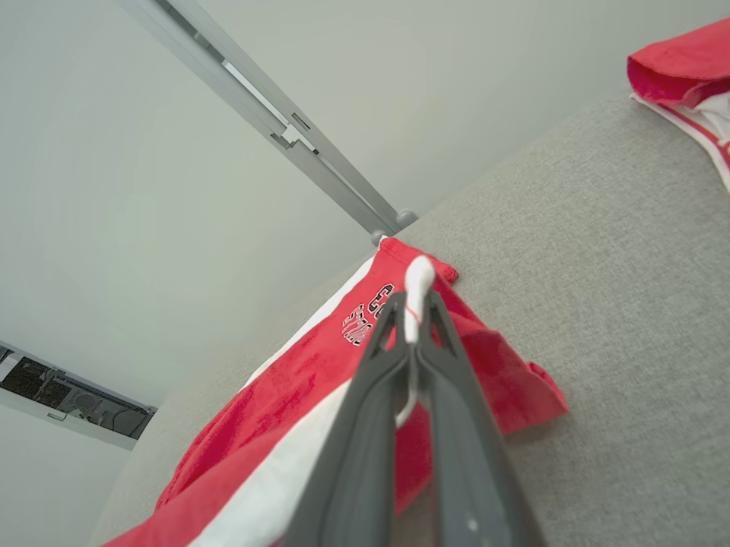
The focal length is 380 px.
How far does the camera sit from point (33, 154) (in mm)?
707

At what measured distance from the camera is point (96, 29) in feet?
1.871

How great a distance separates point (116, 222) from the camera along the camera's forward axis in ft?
2.599

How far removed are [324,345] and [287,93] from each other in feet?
1.504

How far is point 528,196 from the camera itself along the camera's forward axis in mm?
286

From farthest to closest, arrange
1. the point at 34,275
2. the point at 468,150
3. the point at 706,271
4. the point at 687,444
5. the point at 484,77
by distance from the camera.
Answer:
the point at 34,275, the point at 468,150, the point at 484,77, the point at 706,271, the point at 687,444

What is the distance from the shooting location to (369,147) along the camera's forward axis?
0.655 meters

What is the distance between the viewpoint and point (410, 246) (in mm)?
367

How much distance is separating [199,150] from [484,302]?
62.2 centimetres

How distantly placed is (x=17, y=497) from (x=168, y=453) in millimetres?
612

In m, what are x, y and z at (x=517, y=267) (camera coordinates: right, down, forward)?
(0.102, -0.004, 0.243)

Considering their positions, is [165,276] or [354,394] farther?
[165,276]

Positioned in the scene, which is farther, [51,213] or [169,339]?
[169,339]

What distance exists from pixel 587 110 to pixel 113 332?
1.130m

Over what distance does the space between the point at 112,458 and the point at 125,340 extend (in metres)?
0.286

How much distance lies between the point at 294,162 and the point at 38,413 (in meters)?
0.833

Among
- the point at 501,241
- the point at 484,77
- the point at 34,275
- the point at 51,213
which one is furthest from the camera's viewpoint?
the point at 34,275

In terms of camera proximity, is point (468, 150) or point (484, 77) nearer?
point (484, 77)

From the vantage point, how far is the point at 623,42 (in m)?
0.510

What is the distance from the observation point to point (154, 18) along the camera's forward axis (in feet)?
1.806

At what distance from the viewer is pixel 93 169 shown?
2.364ft

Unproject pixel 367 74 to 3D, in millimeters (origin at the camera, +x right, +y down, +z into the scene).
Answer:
(4, -309, 578)

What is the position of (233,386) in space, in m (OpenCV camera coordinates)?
(-0.155, 0.134, 0.457)
